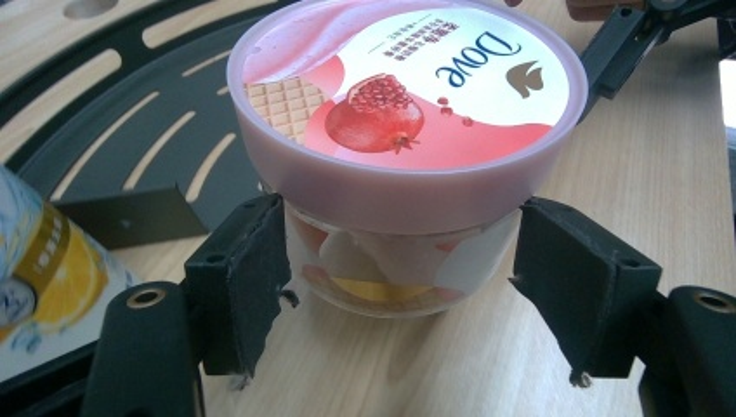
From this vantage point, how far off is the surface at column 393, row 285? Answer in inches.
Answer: Roughly 3.8 in from the viewpoint.
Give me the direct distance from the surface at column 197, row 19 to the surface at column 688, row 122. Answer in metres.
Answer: About 0.381 m, straight-line.
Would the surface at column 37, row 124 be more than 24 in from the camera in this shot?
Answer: no
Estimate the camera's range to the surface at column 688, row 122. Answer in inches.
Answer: Its depth is about 9.2 in.
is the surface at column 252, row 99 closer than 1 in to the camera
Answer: no
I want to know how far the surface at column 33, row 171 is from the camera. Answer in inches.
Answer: The surface at column 33, row 171 sits about 9.0 in away.
